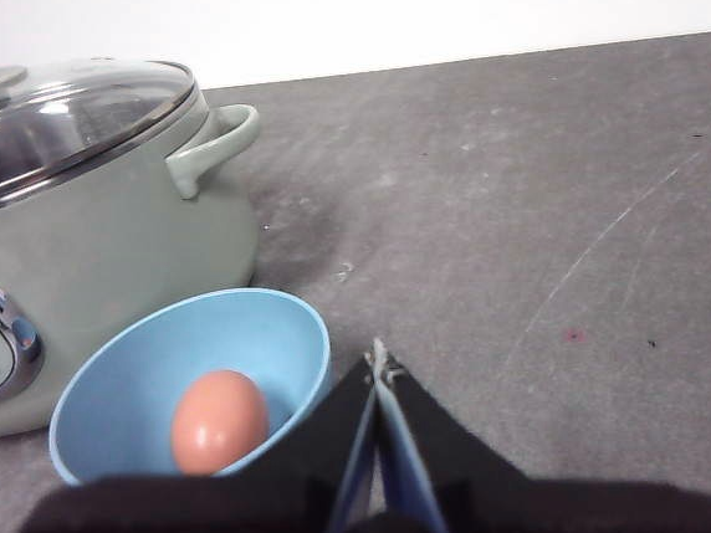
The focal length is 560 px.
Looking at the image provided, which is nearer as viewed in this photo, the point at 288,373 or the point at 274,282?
the point at 288,373

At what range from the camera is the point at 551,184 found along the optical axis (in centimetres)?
42.3

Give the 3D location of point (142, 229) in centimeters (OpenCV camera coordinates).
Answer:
(-10.6, -1.9, 28.4)

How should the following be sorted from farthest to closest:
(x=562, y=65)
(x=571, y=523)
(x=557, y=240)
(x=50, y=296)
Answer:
(x=562, y=65)
(x=557, y=240)
(x=50, y=296)
(x=571, y=523)

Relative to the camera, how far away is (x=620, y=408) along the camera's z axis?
250 mm

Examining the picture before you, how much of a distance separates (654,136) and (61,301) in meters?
0.440

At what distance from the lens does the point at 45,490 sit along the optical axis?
28.4 cm

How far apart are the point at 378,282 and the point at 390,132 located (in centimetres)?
25.9

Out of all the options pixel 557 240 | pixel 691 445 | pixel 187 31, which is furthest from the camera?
pixel 187 31

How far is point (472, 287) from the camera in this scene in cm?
34.3

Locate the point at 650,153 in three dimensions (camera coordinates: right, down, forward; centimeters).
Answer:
(23.0, -8.8, 42.8)

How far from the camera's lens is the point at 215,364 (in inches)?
11.76

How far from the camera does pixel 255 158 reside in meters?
0.597

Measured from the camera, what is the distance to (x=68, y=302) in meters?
0.269

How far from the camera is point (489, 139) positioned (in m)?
0.513

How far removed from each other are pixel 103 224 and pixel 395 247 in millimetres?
195

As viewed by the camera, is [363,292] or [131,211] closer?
[131,211]

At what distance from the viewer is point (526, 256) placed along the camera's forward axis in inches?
14.00

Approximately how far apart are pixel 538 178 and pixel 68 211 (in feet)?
1.074

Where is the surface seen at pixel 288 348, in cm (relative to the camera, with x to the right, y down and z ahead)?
(-3.4, 4.2, 28.8)

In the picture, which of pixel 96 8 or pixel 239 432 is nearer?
pixel 239 432

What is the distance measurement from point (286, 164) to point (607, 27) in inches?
16.64

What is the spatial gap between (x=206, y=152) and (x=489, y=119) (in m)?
0.344
